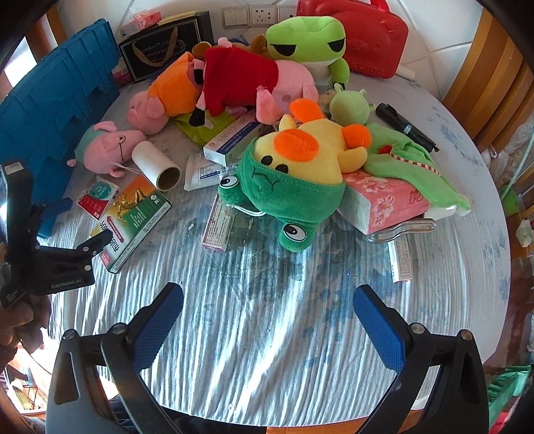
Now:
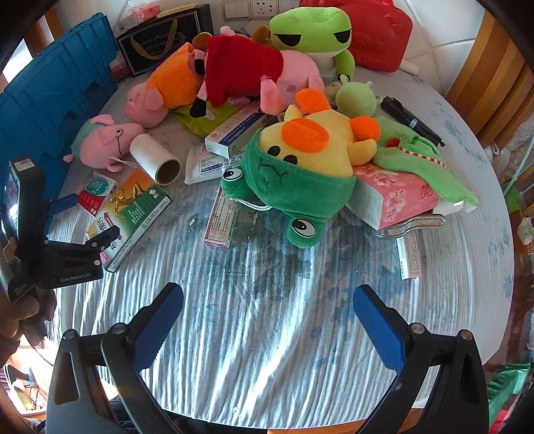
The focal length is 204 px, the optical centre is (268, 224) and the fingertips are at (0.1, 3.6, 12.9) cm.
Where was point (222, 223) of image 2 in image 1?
[219, 227]
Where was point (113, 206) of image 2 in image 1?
[116, 211]
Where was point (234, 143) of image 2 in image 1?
[230, 152]
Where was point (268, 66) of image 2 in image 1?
[263, 77]
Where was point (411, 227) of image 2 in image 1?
[401, 231]
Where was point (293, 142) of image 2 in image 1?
[285, 152]
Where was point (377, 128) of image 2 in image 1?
[368, 136]
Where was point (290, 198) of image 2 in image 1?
[282, 204]
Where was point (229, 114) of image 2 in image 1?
[226, 123]
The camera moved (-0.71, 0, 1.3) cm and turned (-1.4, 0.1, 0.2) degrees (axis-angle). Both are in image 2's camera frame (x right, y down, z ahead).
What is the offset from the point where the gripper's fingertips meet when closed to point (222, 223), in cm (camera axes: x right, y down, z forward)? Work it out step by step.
In image 1: (219, 227)
Lens distortion: small
With the camera's turn undone = (219, 227) rotated by (1.4, -0.1, -0.2) degrees = (219, 222)
Disparity in x = 219 - 222 = -3 px, too small to triangulate
Estimated depth ≈ 22.7 cm
Right of the camera = (x - centre x) · depth / focal length = (222 - 268) · 22.7 / 204 = -5.1 cm
Down from the camera = (y - centre y) · depth / focal length = (223 - 224) · 22.7 / 204 = -0.1 cm
Offset = (right, down, depth) - fingertips = (-5.1, -0.1, 22.7) - (0.1, 3.6, 12.9) = (-5.2, -3.7, 9.8) cm
Between the fingers? no
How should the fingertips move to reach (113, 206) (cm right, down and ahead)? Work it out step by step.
In image 1: (116, 211)
Lens distortion: too large to triangulate
Estimated depth ≈ 23.5 cm
Right of the camera ≈ -22.7 cm
Down from the camera ≈ -2.6 cm
Offset = (right, down, depth) - fingertips = (-22.7, -2.6, 23.5) - (0.1, 3.6, 12.9) = (-22.8, -6.2, 10.6) cm
Between the fingers? no
